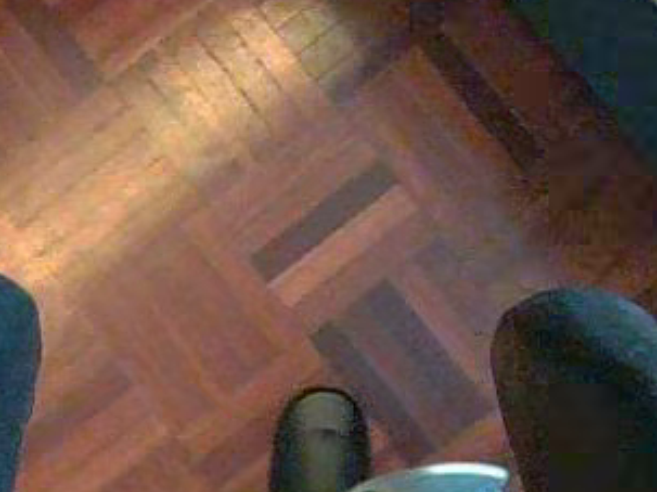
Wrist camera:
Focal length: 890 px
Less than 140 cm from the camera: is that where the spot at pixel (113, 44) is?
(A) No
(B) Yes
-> (B) Yes
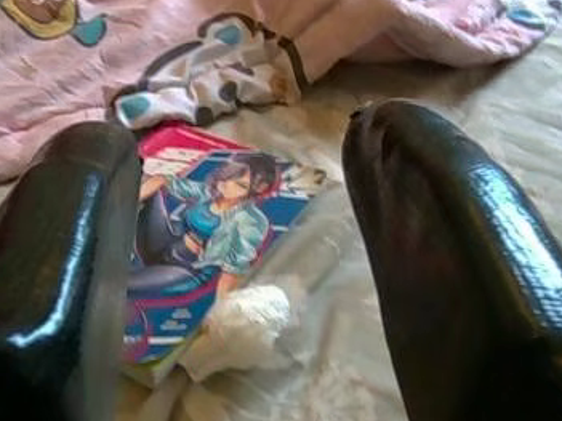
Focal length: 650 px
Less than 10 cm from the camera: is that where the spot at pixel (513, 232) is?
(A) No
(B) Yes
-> (B) Yes
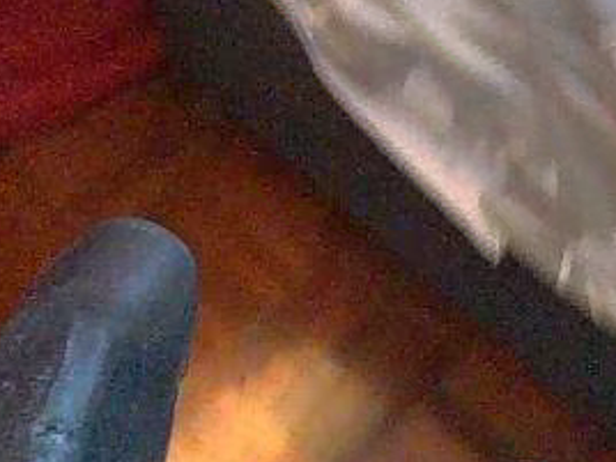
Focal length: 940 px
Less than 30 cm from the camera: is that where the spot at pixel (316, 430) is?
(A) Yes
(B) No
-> (B) No
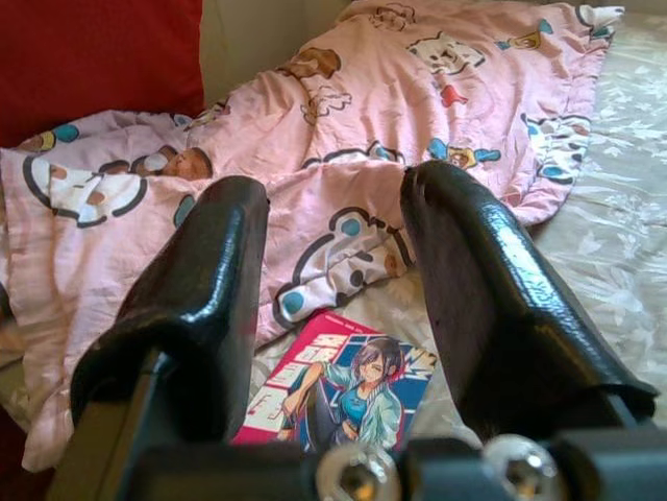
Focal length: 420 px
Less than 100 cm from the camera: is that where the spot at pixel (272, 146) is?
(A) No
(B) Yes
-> (B) Yes
